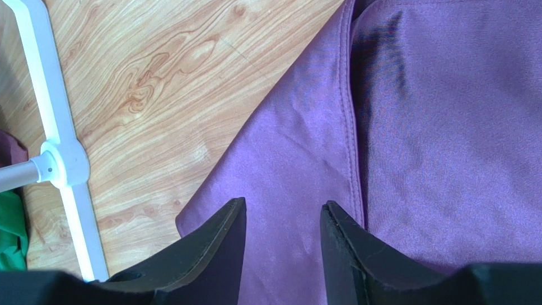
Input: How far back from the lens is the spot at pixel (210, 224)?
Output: 11.2 cm
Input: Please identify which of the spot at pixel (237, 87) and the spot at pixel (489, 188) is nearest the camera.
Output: The spot at pixel (489, 188)
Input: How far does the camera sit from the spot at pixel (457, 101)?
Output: 18.0 cm
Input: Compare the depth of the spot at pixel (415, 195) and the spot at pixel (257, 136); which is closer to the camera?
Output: The spot at pixel (415, 195)
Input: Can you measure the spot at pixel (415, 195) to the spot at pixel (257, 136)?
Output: 11.5 cm
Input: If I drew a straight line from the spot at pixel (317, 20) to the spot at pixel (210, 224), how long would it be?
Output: 15.0 cm
